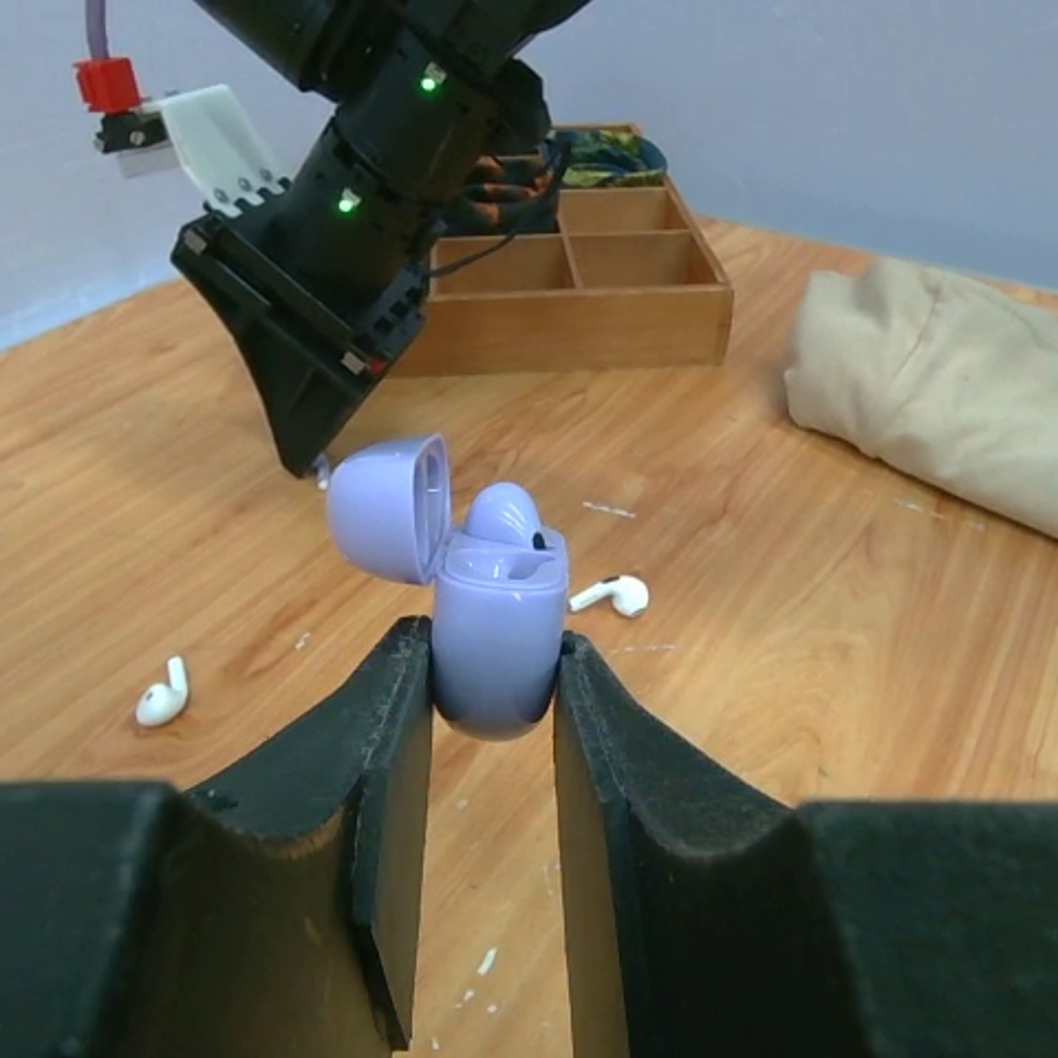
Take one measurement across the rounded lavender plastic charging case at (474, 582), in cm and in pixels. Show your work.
Real size ≈ 4.7 cm
Edges: (389, 443), (548, 702)
Apparent size = sqrt((548 - 389)^2 + (702 - 443)^2) = 304 px
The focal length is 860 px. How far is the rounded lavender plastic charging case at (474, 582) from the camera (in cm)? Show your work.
Distance from the camera = focal length * real size / apparent size = 860 * 4.7 / 304 = 13.3 cm
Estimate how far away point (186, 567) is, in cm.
39.1
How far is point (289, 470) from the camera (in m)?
0.433
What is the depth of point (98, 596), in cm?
37.8
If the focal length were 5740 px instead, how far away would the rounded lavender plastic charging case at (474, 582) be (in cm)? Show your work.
Distance from the camera = focal length * real size / apparent size = 5740 * 4.7 / 304 = 88.7 cm
